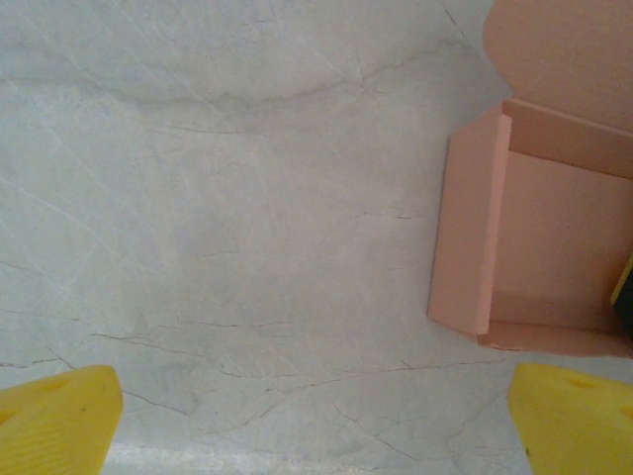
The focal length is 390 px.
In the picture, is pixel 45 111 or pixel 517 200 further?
pixel 517 200

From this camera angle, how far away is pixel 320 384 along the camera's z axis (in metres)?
0.194

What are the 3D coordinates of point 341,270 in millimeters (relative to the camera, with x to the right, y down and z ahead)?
(16, 16, 197)

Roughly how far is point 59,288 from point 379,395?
16.0 centimetres

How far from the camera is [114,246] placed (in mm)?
169

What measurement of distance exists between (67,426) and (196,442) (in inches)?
4.67

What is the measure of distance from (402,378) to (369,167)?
0.112 metres

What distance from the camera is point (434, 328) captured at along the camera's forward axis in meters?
0.211

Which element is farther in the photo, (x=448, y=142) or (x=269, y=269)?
(x=448, y=142)

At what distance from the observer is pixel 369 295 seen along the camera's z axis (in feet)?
0.659

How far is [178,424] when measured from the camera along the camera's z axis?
0.176 meters

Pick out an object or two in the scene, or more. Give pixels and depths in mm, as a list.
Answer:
- paper box [534, 247]: 222 mm

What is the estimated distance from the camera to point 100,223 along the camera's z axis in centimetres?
16.8

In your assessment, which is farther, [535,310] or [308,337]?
[535,310]

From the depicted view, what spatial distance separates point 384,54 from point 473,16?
0.062m

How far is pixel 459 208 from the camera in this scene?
193 millimetres

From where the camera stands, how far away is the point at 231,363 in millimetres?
183

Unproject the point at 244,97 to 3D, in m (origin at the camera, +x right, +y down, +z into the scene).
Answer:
(-0.031, -0.067, 0.184)
